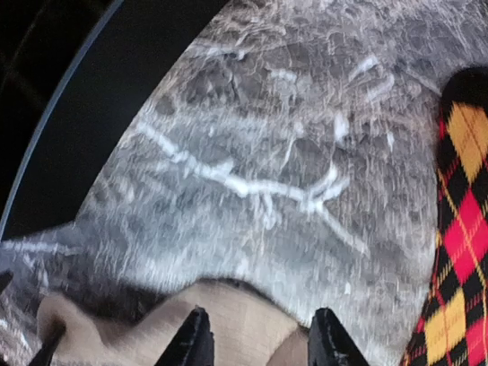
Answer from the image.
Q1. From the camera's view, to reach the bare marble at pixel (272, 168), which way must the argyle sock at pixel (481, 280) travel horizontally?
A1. left

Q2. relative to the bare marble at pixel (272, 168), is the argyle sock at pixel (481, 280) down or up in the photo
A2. down

